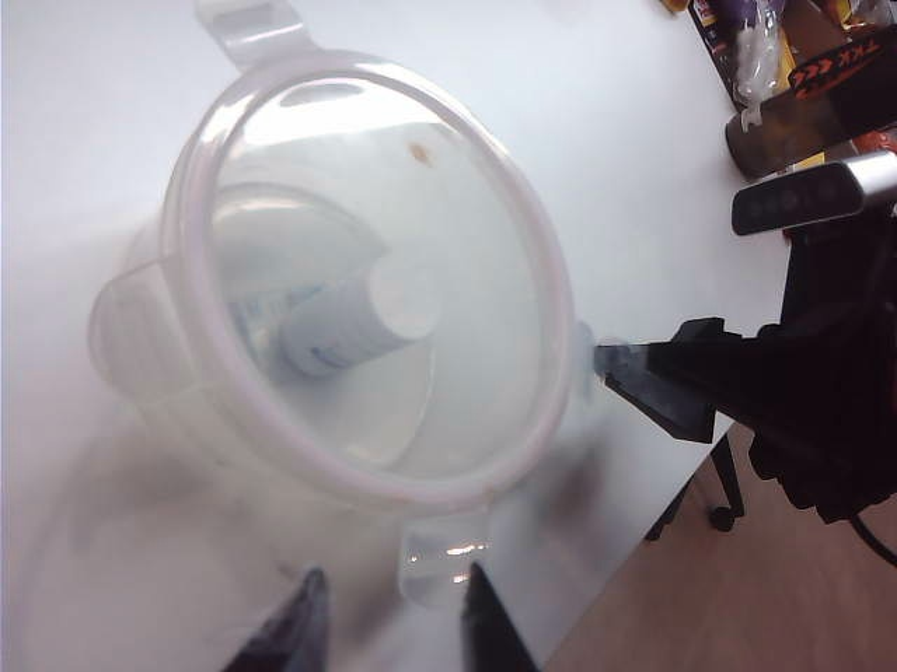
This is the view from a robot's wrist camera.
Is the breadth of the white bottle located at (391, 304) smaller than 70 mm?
Yes
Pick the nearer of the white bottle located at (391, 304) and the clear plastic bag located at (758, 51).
The white bottle
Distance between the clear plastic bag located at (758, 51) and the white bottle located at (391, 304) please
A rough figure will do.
659 mm
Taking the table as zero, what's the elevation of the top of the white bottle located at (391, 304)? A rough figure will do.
68 mm
